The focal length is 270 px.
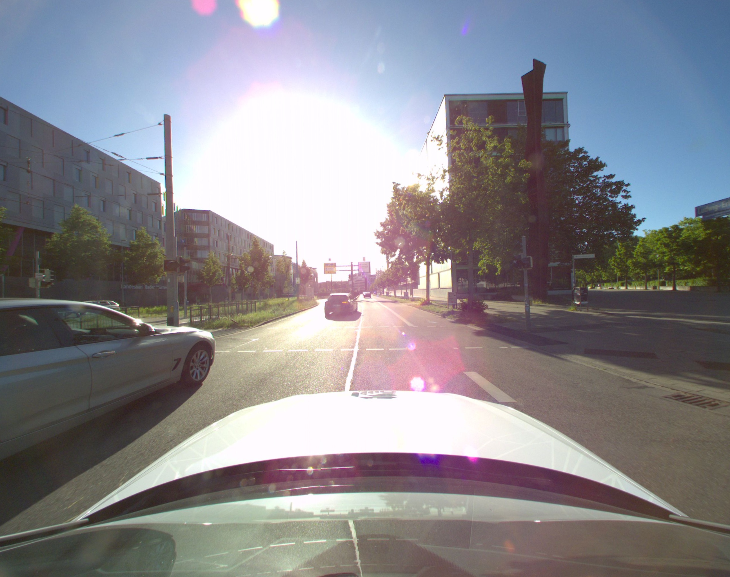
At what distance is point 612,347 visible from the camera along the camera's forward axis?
280 inches

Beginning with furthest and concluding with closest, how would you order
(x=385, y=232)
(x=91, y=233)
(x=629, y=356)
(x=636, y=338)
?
(x=91, y=233) → (x=385, y=232) → (x=636, y=338) → (x=629, y=356)

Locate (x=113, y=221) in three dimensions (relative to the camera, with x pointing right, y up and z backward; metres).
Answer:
(-48.00, 11.97, -51.02)

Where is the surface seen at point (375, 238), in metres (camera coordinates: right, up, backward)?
(0.53, 4.40, -25.31)

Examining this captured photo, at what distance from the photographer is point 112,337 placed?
126 inches

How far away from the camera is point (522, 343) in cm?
825

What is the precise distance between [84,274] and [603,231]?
180 feet

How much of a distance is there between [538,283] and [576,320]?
33.3 feet

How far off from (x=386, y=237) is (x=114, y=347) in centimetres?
2004

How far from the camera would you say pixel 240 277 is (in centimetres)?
4634

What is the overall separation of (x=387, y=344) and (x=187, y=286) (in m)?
77.2

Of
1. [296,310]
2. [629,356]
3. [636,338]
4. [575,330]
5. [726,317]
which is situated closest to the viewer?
[629,356]

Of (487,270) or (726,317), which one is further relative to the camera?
(487,270)

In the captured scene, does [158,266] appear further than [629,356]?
Yes

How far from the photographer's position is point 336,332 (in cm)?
1088

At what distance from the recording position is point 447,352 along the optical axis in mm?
7240

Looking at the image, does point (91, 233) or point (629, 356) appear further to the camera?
point (91, 233)

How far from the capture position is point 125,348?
3.30 metres

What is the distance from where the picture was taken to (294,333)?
10.5m

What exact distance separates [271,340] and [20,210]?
5357cm

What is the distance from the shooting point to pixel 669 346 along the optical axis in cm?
669

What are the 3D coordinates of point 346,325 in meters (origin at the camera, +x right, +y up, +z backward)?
(-1.07, -1.77, -12.62)

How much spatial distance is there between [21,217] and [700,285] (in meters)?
86.8
